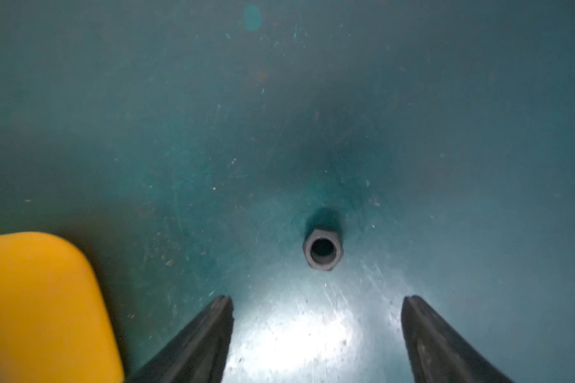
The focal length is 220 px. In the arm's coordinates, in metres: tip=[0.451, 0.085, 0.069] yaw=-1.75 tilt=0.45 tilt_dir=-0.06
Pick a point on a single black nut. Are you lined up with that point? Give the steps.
Single black nut: at (323, 249)
Where the gripper would land: (314, 272)
Offset right in the picture ≈ 0.005 m
Offset up in the picture ≈ 0.012 m
Picture right, in the arm's axes = (cos(yaw), sin(yaw)) = (cos(-1.75), sin(-1.75)) = (-0.178, -0.984)
Picture up, in the arm's axes = (-sin(yaw), cos(yaw)) = (0.984, -0.178)
Move = offset right · picture right + offset up · picture up = 0.005 · (-0.178, -0.984) + 0.012 · (0.984, -0.178) = (0.011, -0.007) m
Goal = tip + move = (0.451, 0.085) + (0.011, -0.007) = (0.462, 0.078) m
Distance to move = √(0.011² + (-0.007)²) = 0.013 m
Lined up (within 0.02 m)? 0.013 < 0.02, so yes
